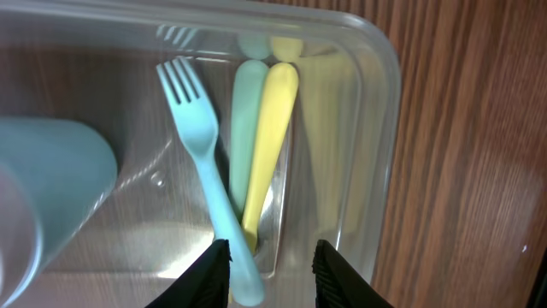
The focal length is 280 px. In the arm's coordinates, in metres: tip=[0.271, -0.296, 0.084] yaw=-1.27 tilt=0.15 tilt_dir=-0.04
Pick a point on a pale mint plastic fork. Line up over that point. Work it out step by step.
Pale mint plastic fork: at (191, 106)
Where the gripper would land: (266, 170)
Offset right in the picture ≈ -0.043 m
Offset up in the picture ≈ 0.038 m
Picture right, in the arm's axes = (cos(yaw), sin(yaw)) = (cos(-1.27), sin(-1.27)) = (0.296, -0.955)
Picture up, in the arm's axes = (-sin(yaw), cos(yaw)) = (0.955, 0.296)
Move = offset right · picture right + offset up · picture up = -0.043 · (0.296, -0.955) + 0.038 · (0.955, 0.296) = (0.024, 0.052) m
Goal = tip + move = (0.271, -0.296) + (0.024, 0.052) = (0.295, -0.244) m
Length of the move = √(0.024² + 0.052²) = 0.057 m
Lined up to begin with (within 0.02 m)? 0.057 ≥ 0.02, so no
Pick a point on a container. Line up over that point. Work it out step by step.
Container: at (84, 48)
Where the gripper would land: (266, 170)
Offset right in the picture ≈ -0.100 m
Offset up in the picture ≈ 0.070 m
Picture right, in the arm's axes = (cos(yaw), sin(yaw)) = (cos(-1.27), sin(-1.27)) = (0.296, -0.955)
Picture up, in the arm's axes = (-sin(yaw), cos(yaw)) = (0.955, 0.296)
Move = offset right · picture right + offset up · picture up = -0.100 · (0.296, -0.955) + 0.070 · (0.955, 0.296) = (0.037, 0.116) m
Goal = tip + move = (0.271, -0.296) + (0.037, 0.116) = (0.308, -0.180) m
Length of the move = √(0.037² + 0.116²) = 0.122 m
Lined up to begin with (within 0.02 m)? 0.122 ≥ 0.02, so no
